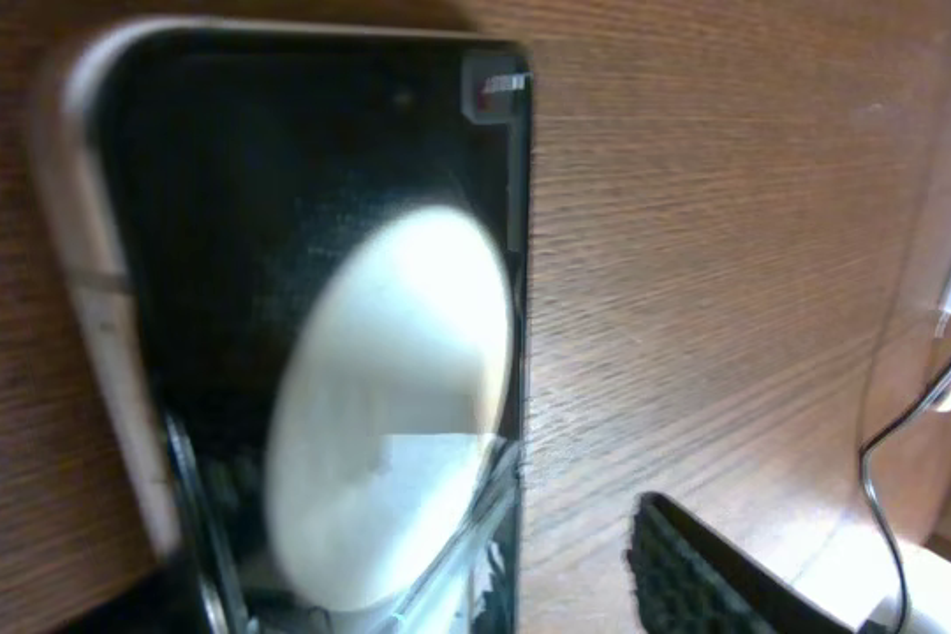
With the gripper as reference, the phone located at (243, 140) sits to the left.
